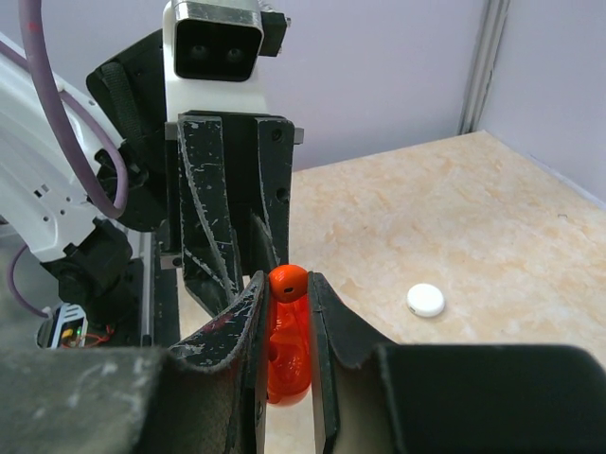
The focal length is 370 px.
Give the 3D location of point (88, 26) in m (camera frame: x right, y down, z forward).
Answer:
(-0.334, -0.317, 0.571)

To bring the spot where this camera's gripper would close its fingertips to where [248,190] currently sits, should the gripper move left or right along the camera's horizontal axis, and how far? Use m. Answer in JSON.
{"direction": "left", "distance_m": 0.028}

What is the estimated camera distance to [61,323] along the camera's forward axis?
51.9 centimetres

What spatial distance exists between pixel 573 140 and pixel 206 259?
0.713 metres

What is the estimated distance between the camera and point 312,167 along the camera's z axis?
0.780 metres

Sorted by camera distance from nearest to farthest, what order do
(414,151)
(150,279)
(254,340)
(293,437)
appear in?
(254,340) → (293,437) → (150,279) → (414,151)

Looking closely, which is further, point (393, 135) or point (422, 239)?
point (393, 135)

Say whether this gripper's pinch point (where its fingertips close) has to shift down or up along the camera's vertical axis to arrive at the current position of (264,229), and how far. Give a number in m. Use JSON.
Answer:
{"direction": "up", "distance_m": 0.021}

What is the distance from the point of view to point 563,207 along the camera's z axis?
629 mm

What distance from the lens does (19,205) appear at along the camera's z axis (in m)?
0.375

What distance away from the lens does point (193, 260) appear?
0.208 metres

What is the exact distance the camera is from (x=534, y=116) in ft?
2.345

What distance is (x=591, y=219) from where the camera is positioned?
60.2 cm

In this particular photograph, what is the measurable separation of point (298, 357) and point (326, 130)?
70.3cm

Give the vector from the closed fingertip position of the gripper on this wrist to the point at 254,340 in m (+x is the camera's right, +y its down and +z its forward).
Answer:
(-0.007, 0.004, -0.067)

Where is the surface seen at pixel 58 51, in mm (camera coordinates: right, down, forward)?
(-387, -283, 580)

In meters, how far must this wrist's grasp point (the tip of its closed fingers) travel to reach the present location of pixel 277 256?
0.040

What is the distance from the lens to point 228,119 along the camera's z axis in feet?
0.649

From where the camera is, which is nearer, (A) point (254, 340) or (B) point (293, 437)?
(A) point (254, 340)

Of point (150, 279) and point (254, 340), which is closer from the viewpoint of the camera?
point (254, 340)

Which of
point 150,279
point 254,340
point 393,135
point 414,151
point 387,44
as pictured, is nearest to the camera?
point 254,340

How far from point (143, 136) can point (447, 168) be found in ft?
2.051

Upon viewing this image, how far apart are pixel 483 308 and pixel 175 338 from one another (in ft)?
1.356

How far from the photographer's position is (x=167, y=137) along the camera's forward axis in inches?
7.75

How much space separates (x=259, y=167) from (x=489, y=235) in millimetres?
513

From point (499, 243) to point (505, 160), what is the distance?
10.22 inches

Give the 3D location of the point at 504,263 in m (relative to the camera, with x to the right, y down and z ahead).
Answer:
(0.299, 0.049, 0.547)
